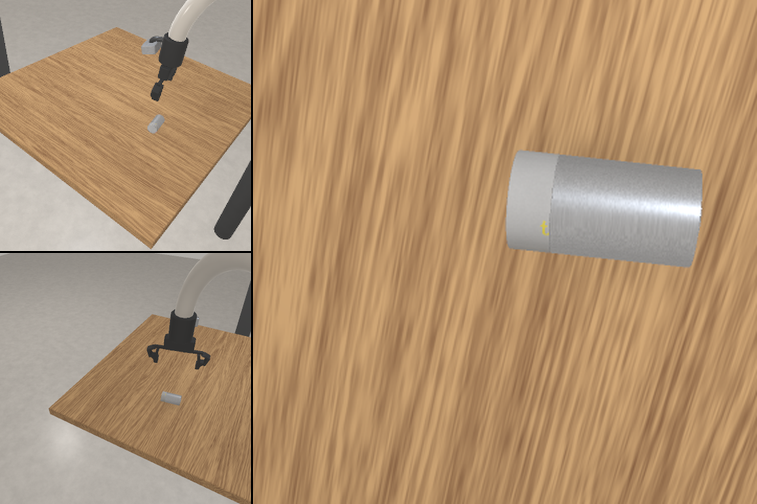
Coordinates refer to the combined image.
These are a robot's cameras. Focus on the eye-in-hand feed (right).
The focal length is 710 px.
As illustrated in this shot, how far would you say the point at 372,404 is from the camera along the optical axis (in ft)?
0.96

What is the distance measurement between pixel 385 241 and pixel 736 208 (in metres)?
0.13

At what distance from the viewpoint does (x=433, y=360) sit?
0.924 ft

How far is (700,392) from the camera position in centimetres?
26.6

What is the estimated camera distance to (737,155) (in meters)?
0.24

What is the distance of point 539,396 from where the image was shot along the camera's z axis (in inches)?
10.96

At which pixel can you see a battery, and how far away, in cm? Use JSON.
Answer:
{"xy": [604, 208], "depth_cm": 21.9}

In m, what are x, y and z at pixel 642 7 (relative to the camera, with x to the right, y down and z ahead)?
(0.045, -0.081, 0.231)

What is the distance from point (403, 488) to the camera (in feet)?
0.99

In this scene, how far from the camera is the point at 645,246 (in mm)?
222

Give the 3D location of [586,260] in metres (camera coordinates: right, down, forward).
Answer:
(0.030, 0.003, 0.259)

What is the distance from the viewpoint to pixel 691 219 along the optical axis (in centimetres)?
21.5

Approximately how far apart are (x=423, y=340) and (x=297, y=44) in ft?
0.37
